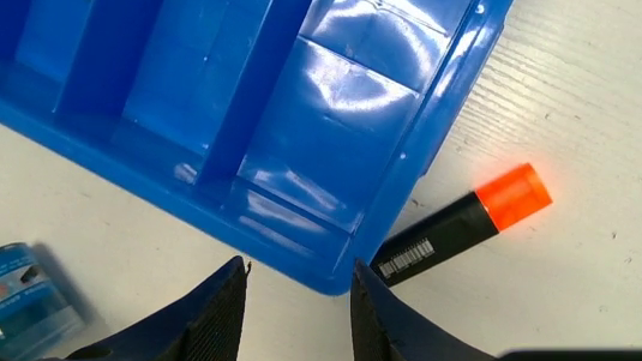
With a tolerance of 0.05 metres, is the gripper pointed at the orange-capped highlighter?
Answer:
Nope
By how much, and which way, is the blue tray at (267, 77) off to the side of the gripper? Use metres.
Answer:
Left: 0.022 metres
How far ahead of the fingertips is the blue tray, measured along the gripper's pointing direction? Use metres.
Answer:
0.137 metres
